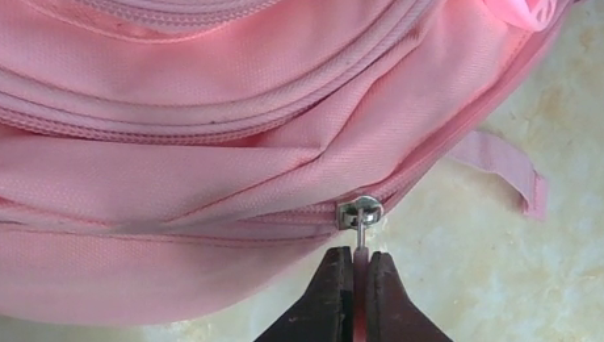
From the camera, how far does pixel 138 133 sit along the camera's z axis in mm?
152

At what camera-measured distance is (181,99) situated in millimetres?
147

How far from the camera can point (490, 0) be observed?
0.554 ft

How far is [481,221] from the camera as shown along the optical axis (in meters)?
0.313

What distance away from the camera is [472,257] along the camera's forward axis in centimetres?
31.2

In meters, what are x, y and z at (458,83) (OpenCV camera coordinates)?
(0.045, -0.025, 0.161)

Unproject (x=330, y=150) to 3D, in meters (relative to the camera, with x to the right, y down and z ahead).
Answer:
(0.008, -0.005, 0.151)

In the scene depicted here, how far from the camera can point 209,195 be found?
15.1 cm

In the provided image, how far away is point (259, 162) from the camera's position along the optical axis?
0.148 m

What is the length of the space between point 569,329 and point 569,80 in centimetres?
15.4

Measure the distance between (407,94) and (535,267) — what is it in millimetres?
218

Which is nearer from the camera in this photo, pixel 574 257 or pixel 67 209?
pixel 67 209

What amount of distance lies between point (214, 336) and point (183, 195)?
0.138 meters

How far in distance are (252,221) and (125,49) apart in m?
0.055

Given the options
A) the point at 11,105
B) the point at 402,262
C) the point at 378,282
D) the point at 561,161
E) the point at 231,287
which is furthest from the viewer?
the point at 561,161

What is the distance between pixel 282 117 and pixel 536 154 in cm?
22.2

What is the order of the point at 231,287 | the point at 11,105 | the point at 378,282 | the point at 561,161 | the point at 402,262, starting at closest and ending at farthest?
the point at 378,282 < the point at 11,105 < the point at 231,287 < the point at 402,262 < the point at 561,161

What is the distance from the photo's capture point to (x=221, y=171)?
149mm

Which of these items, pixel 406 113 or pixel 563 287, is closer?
pixel 406 113

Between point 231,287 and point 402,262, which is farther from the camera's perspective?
point 402,262

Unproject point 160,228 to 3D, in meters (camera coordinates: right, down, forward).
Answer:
(-0.037, 0.015, 0.154)

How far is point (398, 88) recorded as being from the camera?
15.6cm

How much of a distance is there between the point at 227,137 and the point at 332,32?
1.53 inches
